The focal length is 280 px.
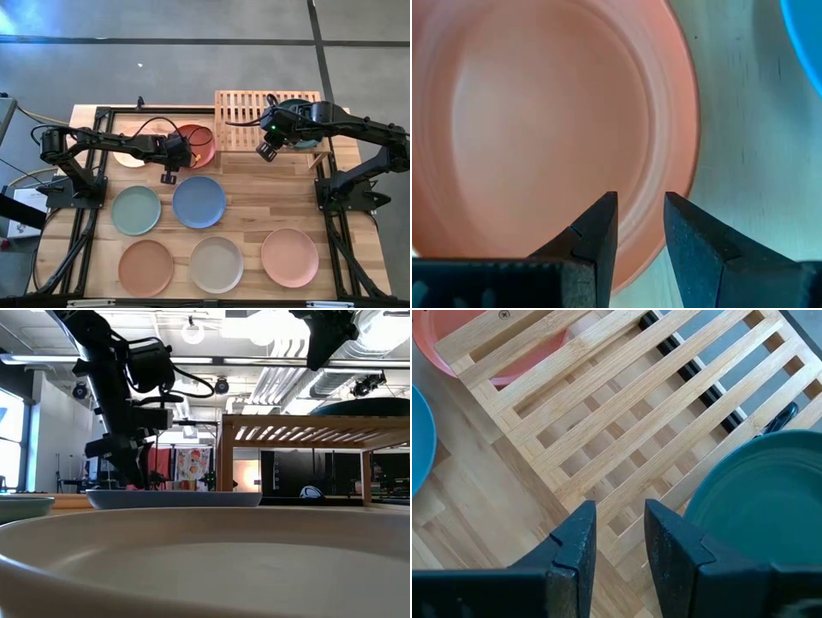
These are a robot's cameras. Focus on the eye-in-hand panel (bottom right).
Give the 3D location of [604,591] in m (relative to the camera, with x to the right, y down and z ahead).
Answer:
(-0.018, 0.162, 0.353)

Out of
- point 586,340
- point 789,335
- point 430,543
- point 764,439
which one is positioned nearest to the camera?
point 764,439

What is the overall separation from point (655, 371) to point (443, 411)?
0.279 metres

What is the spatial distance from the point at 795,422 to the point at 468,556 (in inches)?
14.61

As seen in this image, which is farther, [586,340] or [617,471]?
[617,471]

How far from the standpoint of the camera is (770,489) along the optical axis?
0.670ft

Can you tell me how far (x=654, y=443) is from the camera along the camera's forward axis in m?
0.396

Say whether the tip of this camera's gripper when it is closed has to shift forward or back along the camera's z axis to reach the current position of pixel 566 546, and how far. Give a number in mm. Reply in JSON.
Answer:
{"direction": "back", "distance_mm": 43}

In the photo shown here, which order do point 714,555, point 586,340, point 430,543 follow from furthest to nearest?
point 430,543 → point 586,340 → point 714,555

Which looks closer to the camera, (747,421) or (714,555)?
(714,555)

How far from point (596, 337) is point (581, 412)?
0.169 m

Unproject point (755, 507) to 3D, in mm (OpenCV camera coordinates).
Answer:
(97, 30, 203)

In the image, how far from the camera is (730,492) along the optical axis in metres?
0.198

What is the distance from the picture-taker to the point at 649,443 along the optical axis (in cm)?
39.4

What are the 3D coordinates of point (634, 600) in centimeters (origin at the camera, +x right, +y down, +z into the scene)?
(2.2, 17.7, 36.0)

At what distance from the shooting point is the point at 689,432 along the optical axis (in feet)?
0.727

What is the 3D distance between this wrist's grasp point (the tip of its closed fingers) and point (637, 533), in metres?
0.098

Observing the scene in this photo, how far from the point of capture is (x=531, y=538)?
34.1 centimetres

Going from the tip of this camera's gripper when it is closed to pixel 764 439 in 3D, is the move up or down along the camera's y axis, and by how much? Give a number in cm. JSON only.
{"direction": "up", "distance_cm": 3.5}

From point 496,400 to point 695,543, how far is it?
0.174 meters

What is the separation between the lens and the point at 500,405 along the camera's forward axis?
193mm

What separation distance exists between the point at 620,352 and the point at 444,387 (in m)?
0.260

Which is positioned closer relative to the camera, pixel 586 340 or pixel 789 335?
pixel 586 340

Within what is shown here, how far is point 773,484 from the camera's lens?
0.204 m

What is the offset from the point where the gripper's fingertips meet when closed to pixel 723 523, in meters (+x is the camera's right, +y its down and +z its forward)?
(0.071, 0.022, 0.087)

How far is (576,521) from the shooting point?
82 mm

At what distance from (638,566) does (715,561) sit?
0.145 m
